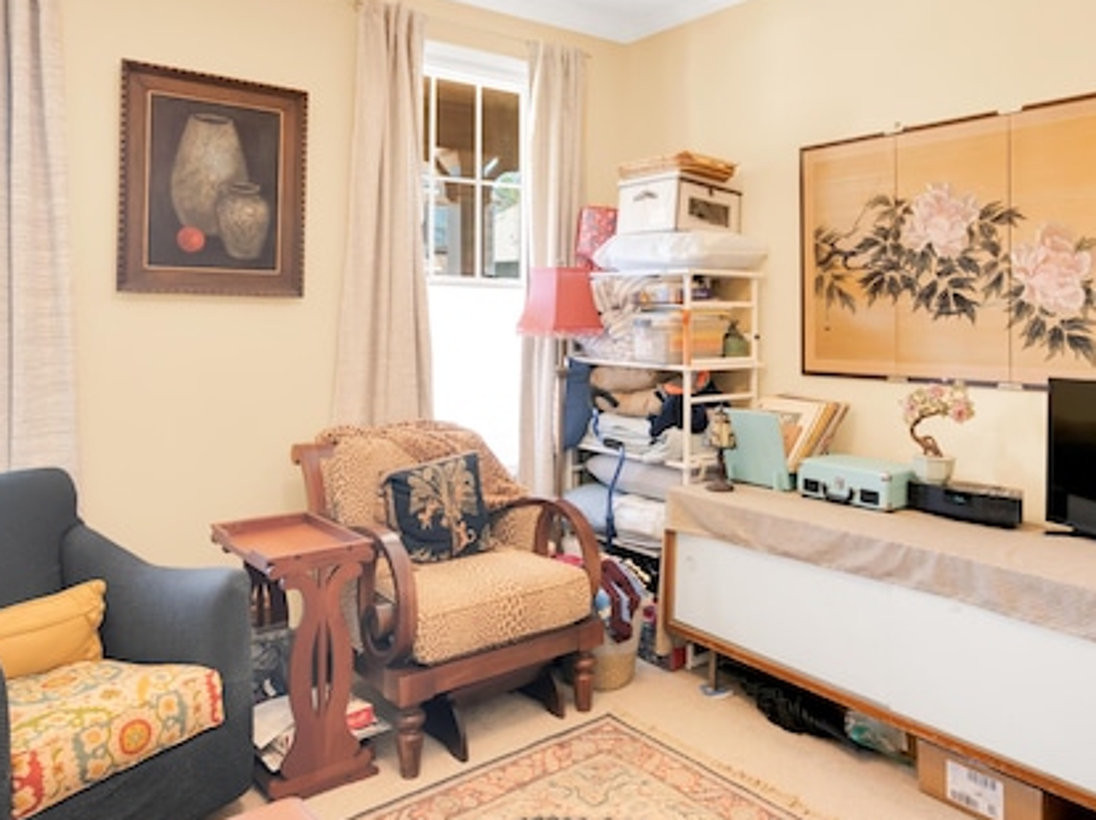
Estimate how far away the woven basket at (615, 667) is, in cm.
296.1
